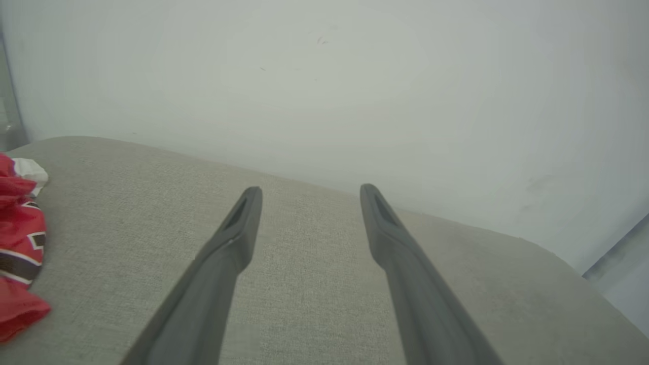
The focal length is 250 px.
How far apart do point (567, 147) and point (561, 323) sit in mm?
564

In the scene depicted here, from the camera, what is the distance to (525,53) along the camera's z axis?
0.552 metres

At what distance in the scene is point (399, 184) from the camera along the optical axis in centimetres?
69.7

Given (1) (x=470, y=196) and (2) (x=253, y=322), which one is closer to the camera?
(2) (x=253, y=322)

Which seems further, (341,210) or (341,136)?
(341,136)

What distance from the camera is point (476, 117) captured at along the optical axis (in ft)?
2.031

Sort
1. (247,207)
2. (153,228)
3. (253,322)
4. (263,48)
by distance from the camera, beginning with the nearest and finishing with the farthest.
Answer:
(247,207), (253,322), (153,228), (263,48)

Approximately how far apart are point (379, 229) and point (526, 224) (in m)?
0.995

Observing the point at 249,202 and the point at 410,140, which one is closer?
the point at 249,202

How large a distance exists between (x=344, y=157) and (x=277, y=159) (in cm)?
17.2

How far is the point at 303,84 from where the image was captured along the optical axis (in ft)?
1.820

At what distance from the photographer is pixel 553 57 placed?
22.02 inches

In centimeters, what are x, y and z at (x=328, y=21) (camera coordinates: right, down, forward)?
(1.0, -31.3, 50.1)

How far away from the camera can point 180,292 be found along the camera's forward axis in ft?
0.198

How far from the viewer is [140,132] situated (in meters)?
0.581

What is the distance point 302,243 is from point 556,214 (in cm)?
93.8

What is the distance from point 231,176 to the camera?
1.413 ft

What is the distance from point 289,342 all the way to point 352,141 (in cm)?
48.3

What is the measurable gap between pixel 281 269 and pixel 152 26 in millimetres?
541

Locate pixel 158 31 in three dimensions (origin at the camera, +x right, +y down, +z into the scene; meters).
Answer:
(-0.333, -0.291, 0.488)

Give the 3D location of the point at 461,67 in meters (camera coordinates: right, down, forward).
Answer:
(0.316, -0.247, 0.560)

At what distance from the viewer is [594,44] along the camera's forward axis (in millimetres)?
549

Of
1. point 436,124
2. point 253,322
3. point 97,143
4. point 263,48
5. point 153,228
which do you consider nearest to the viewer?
point 253,322
